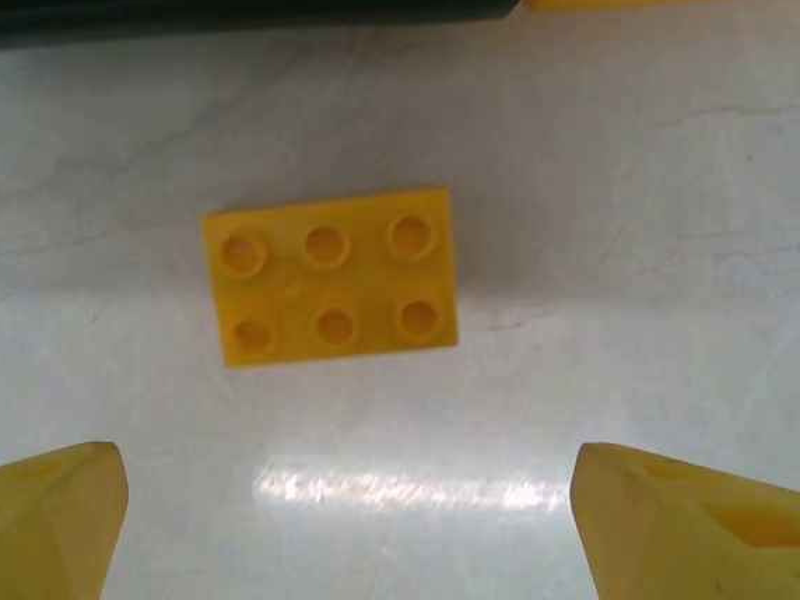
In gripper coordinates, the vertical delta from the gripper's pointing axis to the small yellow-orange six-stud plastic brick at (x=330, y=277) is 0.024 meters up.
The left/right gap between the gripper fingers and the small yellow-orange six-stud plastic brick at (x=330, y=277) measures 0.003 meters left.
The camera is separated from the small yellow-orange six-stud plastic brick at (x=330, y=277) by 0.107 meters.
